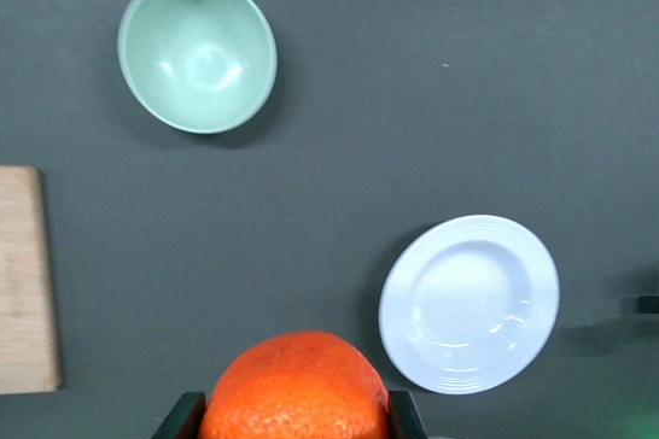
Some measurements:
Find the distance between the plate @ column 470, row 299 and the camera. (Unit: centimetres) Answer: About 57.2 cm
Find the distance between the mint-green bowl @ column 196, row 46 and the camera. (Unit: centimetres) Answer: About 45.7 cm
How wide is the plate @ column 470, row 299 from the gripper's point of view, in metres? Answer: About 0.224 m
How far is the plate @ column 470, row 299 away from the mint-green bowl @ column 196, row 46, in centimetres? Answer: About 41.6 cm
